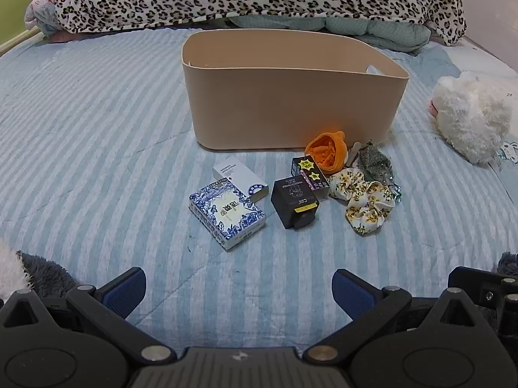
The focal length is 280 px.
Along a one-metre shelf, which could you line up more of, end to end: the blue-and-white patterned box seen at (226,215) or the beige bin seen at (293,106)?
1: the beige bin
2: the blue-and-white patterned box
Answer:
2
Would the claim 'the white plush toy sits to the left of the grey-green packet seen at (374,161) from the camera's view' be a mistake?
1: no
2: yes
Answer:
2
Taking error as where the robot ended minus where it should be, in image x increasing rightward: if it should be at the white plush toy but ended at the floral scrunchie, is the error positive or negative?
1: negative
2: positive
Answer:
1
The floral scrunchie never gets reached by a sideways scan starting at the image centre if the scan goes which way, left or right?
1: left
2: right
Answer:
1
